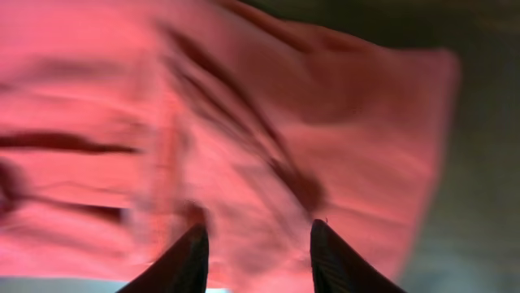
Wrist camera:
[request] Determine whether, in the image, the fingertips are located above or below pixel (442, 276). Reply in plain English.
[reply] In the image, the fingertips are above pixel (442, 276).
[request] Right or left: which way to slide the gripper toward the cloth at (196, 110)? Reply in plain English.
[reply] From what I can see, left.
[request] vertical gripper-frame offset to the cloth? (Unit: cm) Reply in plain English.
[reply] The cloth is 2.6 cm up.
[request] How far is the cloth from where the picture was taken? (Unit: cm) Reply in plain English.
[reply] It's about 15.3 cm away.
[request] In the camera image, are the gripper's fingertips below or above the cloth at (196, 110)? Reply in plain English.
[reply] The gripper's fingertips appear below the cloth at (196, 110) in the camera image.
